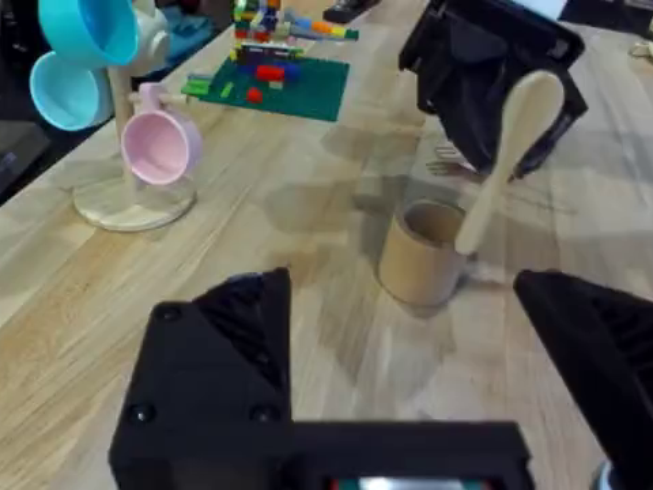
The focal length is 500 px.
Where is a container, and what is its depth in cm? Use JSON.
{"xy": [423, 255], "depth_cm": 33.5}
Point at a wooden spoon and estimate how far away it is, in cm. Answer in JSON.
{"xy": [506, 150], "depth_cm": 26.3}
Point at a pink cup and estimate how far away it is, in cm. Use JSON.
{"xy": [161, 144], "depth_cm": 37.9}
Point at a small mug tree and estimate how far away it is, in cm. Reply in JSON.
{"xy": [124, 104], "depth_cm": 36.8}
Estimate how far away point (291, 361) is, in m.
0.323
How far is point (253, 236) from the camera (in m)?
0.408
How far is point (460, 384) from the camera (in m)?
0.321
